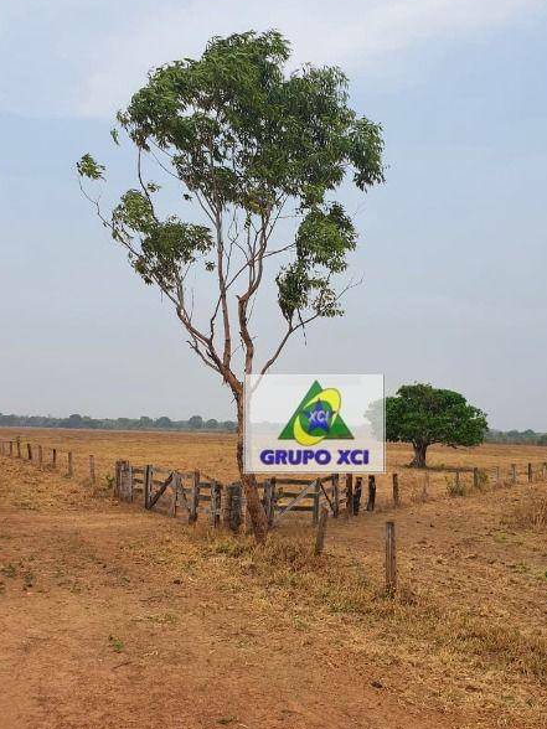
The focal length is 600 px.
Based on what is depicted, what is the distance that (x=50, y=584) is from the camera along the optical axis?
11469mm

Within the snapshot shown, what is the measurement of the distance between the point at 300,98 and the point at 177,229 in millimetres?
4837

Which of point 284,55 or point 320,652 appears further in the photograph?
point 284,55

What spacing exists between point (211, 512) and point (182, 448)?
60822 mm

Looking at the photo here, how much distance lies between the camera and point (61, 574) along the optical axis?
40.2 ft

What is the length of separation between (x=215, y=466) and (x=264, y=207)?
1271 inches

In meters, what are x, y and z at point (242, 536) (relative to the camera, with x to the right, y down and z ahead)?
(-0.86, 4.77, 16.39)

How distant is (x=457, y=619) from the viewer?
9688 mm

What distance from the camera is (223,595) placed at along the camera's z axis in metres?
11.2

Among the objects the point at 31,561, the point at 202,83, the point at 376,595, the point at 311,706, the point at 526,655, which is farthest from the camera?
the point at 202,83

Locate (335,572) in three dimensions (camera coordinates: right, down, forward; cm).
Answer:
(135, 452, 1276)

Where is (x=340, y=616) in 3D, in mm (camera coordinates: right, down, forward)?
(1139, 4298, 9951)

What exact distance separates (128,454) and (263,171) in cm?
5029

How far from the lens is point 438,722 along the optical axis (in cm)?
635

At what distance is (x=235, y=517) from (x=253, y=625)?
7900 millimetres

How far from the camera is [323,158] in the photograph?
1679cm

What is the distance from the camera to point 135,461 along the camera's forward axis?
51.7 meters

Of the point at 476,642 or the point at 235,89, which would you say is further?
the point at 235,89

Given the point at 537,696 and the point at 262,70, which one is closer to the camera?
the point at 537,696

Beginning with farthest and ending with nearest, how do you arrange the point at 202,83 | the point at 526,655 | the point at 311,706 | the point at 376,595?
the point at 202,83 → the point at 376,595 → the point at 526,655 → the point at 311,706

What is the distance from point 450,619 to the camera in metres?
9.71

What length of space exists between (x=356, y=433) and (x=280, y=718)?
63563 millimetres

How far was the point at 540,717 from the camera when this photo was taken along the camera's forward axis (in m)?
6.48
